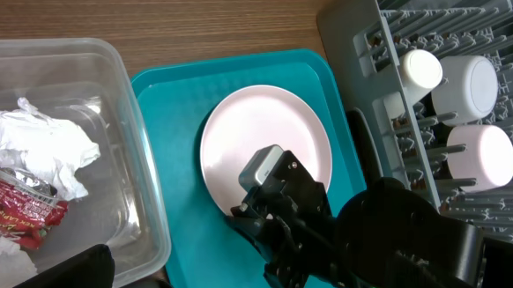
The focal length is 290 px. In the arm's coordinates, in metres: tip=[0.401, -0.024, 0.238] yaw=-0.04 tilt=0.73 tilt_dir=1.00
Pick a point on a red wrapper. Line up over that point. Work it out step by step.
Red wrapper: at (8, 207)
Where the gripper would land: (174, 228)
Error right in the picture ≈ -0.124 m
Error up in the picture ≈ 0.014 m
Picture right, in the arm's axes = (cos(yaw), sin(yaw)) = (cos(-0.04), sin(-0.04)) = (0.999, -0.040)
Picture up, in the arm's axes = (-sin(yaw), cos(yaw)) = (0.040, 0.999)
Move = error right × picture right + error up × picture up = -0.124 × (0.999, -0.040) + 0.014 × (0.040, 0.999) = (-0.123, 0.019) m
Target = tip + move = (0.401, -0.024) + (-0.123, 0.019) = (0.278, -0.005) m
Distance to move = √((-0.123)² + 0.019²) = 0.124 m
Lined up to begin with (within 0.02 m)? 0.124 ≥ 0.02, so no
